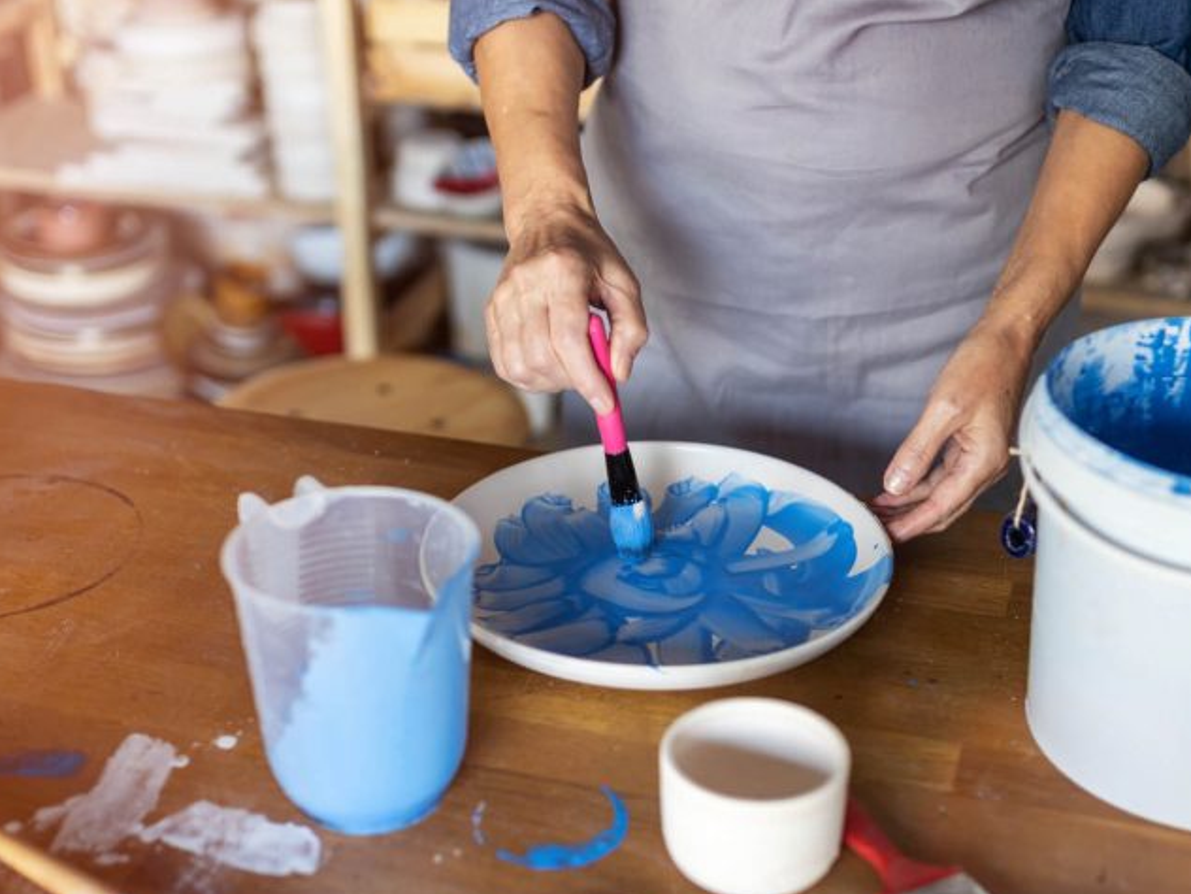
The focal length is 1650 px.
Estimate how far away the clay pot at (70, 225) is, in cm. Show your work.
Opposite edges: (36, 228), (114, 228)
Real size ≈ 14.2 cm
Size in the image = 114 - 36 = 78 px
Depth = focal length * real size / size in the image = 1650 * 14.2 / 78 = 300.4 cm
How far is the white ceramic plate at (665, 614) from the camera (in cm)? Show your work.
Opposite edges: (475, 567), (893, 567)
Real size ≈ 30.6 cm
Size in the image = 893 - 475 = 418 px
Depth = focal length * real size / size in the image = 1650 * 30.6 / 418 = 120.8 cm
